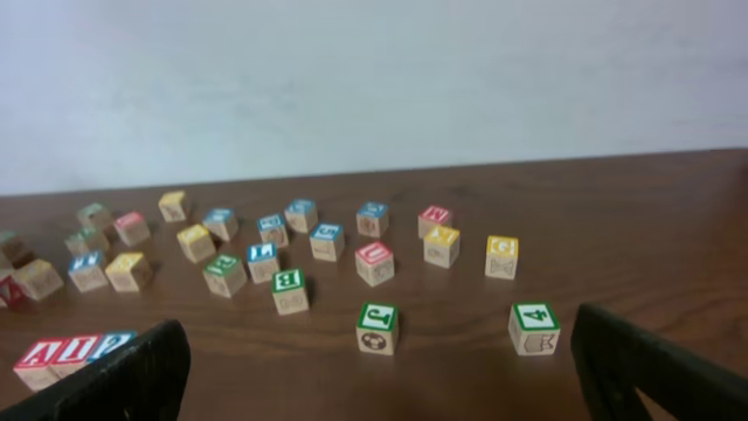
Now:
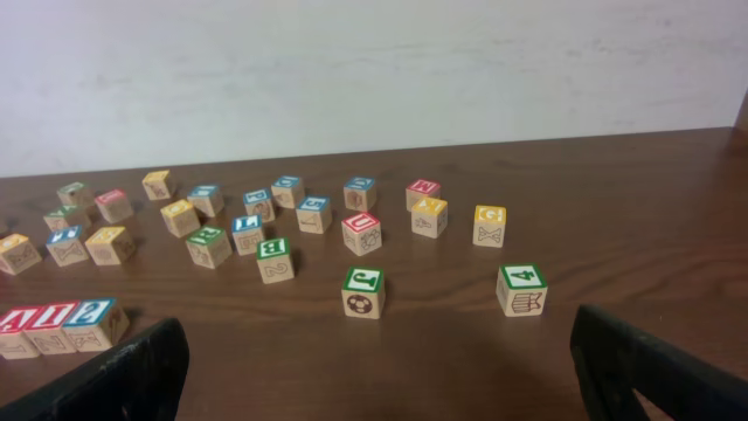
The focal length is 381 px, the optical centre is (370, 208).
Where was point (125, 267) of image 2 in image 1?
[144, 293]
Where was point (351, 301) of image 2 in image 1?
[365, 338]
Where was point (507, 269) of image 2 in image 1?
[520, 308]
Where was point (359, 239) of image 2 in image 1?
[372, 270]
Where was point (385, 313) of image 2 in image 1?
[398, 349]
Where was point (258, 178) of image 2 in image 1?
[271, 198]
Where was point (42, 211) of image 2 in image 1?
[62, 231]
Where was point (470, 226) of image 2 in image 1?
[482, 257]
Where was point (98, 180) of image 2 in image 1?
[115, 199]
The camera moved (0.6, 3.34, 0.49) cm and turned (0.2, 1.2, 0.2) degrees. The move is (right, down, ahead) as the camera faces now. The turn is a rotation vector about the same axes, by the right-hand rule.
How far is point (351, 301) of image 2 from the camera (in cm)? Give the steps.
In image 1: (365, 338)
Lens distortion: small
With the camera's turn undone = (365, 338) rotated by (-0.2, -1.2, -0.2) degrees = (357, 340)
Disparity in y = 340 - 301 = 39 px
Pixels from centre = 340 - 208 = 132 px
Depth = (focal length · move down - pixels from centre · move ahead) / disparity = (381 · 3.34 - 132 · 0.49) / 39 = (1272.54 - 64.68) / 39 = 1207.86 / 39 = 31.0 cm
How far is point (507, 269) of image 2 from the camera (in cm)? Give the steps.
In image 1: (520, 308)
Lens distortion: small
With the camera's turn undone = (520, 308) rotated by (-0.2, -1.2, -0.2) degrees = (511, 308)
Disparity in y = 308 - 269 = 39 px
Pixels from centre = 308 - 208 = 100 px
Depth = (focal length · move down - pixels from centre · move ahead) / disparity = (381 · 3.34 - 100 · 0.49) / 39 = (1272.54 - 49) / 39 = 1223.54 / 39 = 31.4 cm
